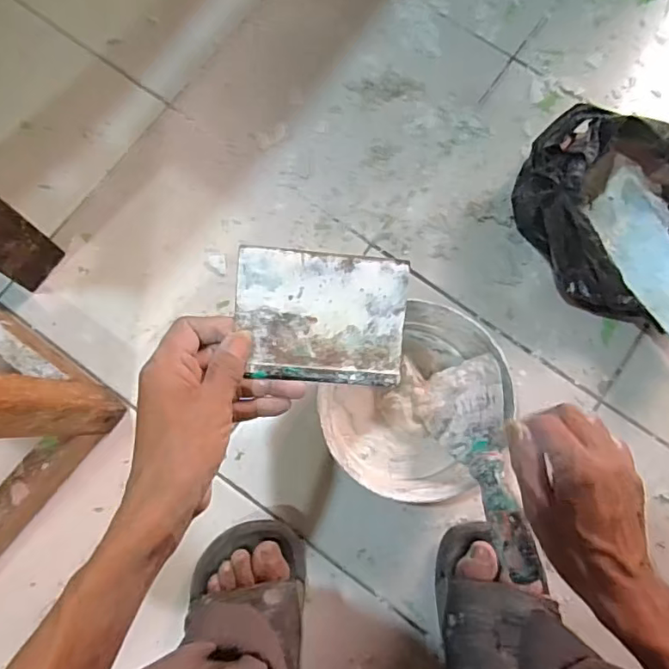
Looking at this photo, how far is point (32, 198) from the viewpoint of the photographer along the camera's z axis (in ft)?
2.051

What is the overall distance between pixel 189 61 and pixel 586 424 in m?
0.604

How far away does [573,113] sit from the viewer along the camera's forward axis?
535 millimetres

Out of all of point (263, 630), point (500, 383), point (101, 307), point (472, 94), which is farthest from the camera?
point (472, 94)

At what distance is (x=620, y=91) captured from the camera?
0.657 metres

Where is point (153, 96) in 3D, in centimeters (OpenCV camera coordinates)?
(-21.9, -28.8, 65.0)

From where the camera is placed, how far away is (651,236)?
1.895ft

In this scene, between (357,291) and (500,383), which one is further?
(500,383)

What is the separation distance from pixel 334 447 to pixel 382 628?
19.3cm

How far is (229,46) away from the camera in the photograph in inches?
26.09

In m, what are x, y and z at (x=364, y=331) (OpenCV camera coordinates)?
(0.021, -0.002, 0.379)

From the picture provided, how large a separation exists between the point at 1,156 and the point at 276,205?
33.4cm

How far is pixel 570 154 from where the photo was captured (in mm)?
515

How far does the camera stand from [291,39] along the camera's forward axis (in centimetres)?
66.6

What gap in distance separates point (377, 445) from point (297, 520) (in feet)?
0.369

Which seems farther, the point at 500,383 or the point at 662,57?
the point at 662,57

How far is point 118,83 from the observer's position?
65.2 cm

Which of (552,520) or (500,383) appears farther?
(500,383)

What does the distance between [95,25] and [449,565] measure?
0.743m

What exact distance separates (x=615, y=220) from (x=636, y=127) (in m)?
0.106

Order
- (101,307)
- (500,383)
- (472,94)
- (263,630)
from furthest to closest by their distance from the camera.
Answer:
(472,94) → (101,307) → (500,383) → (263,630)

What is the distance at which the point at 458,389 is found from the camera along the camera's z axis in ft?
1.746

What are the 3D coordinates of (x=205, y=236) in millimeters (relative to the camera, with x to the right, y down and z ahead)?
(-147, -112, 613)
